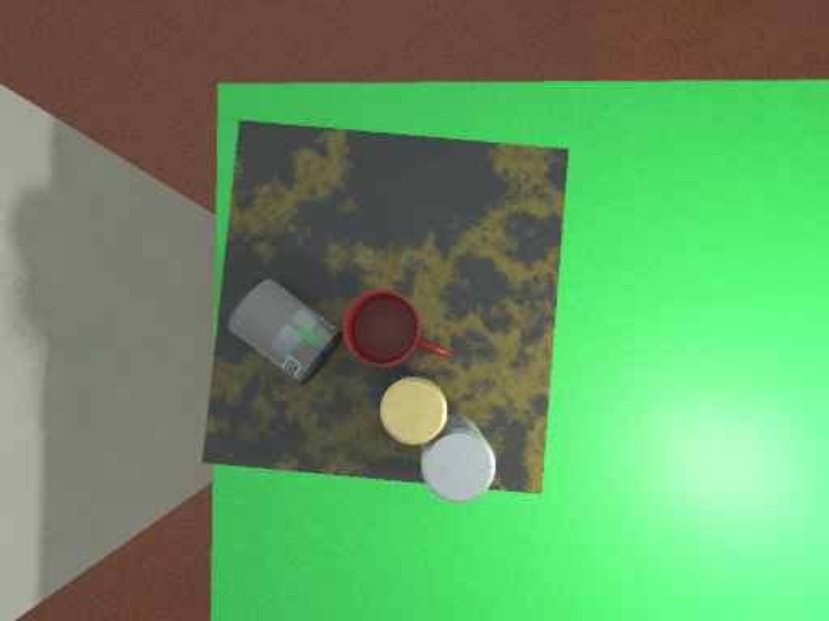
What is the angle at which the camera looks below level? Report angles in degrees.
Approximately 87 deg.
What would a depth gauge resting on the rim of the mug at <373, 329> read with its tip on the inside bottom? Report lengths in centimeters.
Approximately 6.5 cm.
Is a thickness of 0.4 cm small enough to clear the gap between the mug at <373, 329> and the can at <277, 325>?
Yes.
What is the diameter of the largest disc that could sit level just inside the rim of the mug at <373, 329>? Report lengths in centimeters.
Approximately 7.7 cm.
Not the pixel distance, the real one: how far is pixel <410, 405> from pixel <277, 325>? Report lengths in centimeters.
Approximately 17.0 cm.
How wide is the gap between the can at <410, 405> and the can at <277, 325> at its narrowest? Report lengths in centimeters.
Approximately 7.7 cm.
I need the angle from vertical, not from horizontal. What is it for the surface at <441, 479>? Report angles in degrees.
Approximately 89 deg.
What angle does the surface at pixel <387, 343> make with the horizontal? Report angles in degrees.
Approximately 0 deg.
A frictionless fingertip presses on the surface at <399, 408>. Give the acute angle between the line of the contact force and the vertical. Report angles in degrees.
Approximately 0 deg.
